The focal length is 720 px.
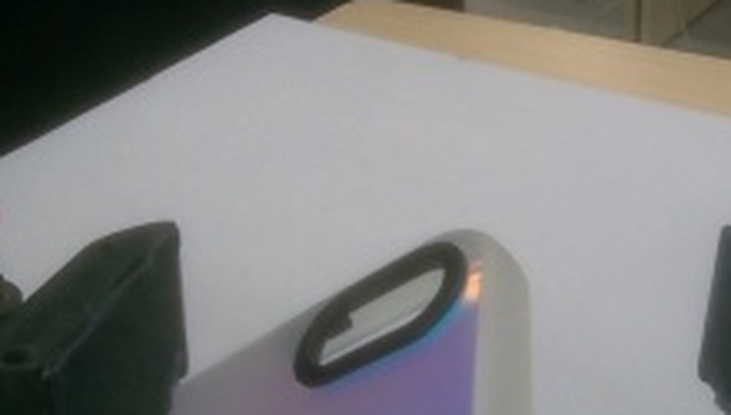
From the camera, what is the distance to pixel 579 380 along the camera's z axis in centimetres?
25.1

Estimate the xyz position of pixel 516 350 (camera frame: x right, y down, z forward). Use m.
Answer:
(0.018, 0.017, 0.086)

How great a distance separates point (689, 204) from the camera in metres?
0.314

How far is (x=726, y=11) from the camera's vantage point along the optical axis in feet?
6.127

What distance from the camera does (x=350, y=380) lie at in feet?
0.324

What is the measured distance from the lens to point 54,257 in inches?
14.50

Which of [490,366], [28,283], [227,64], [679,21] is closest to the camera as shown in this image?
[490,366]

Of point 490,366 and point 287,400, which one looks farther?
point 287,400

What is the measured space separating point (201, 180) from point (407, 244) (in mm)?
137

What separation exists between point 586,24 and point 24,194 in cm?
179.0

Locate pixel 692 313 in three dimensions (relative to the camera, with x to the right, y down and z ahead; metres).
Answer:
(0.122, 0.040, 0.265)

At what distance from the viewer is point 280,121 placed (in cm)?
44.1

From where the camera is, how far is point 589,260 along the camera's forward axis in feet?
0.977

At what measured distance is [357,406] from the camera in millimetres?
93

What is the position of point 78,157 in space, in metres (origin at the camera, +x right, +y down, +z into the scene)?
(-0.178, -0.031, 0.451)

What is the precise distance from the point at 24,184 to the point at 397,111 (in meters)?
0.227

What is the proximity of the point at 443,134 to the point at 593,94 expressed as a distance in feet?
0.289

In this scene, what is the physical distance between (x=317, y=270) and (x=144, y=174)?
0.150m

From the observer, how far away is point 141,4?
115.3 centimetres

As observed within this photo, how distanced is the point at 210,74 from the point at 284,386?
0.432 metres

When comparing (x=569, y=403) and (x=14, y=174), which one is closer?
(x=569, y=403)

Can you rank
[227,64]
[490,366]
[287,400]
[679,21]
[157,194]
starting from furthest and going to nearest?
1. [679,21]
2. [227,64]
3. [157,194]
4. [287,400]
5. [490,366]

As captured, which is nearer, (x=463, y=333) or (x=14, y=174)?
(x=463, y=333)
